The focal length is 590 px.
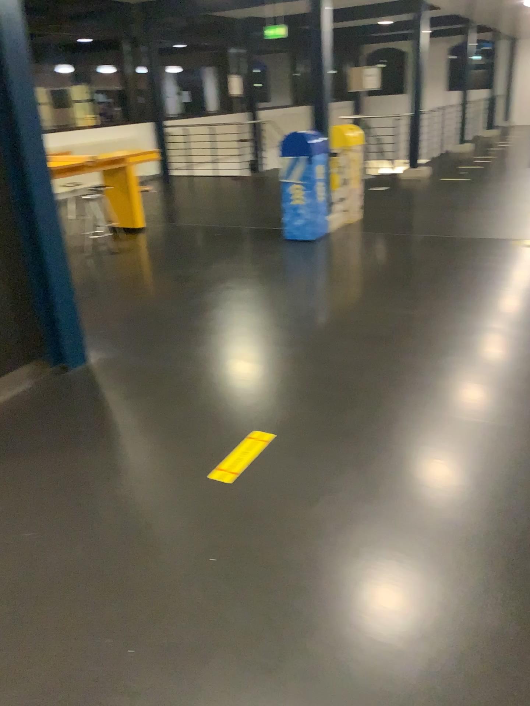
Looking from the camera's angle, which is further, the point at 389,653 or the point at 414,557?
the point at 414,557

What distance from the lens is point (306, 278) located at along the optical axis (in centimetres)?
484

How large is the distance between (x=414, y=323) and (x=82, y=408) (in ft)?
6.98

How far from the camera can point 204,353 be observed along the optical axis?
358cm

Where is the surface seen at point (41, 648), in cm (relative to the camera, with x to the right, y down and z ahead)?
(-64, 87, 168)

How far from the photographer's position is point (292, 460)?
2.47 meters

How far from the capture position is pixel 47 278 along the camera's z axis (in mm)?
3279

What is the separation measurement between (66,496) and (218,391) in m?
1.00

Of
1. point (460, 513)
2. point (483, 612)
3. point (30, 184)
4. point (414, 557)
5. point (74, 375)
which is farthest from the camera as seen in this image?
point (74, 375)

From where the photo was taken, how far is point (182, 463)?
98.4 inches

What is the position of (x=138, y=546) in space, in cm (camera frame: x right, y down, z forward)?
(-44, 70, 204)

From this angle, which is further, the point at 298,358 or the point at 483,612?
the point at 298,358

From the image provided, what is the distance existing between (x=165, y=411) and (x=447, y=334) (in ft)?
5.93

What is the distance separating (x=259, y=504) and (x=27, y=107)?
2.34 meters

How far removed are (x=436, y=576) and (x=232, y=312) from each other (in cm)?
269

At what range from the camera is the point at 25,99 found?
3020 millimetres

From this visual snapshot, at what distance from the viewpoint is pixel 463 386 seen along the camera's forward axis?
299cm

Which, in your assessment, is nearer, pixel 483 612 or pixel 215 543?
pixel 483 612

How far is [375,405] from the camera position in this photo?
2.86 metres

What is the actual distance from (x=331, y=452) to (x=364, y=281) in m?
2.44

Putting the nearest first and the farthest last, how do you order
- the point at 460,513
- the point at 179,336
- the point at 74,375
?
1. the point at 460,513
2. the point at 74,375
3. the point at 179,336

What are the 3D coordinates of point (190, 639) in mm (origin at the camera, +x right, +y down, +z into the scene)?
(-209, 840, 1673)

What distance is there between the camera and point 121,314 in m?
4.32
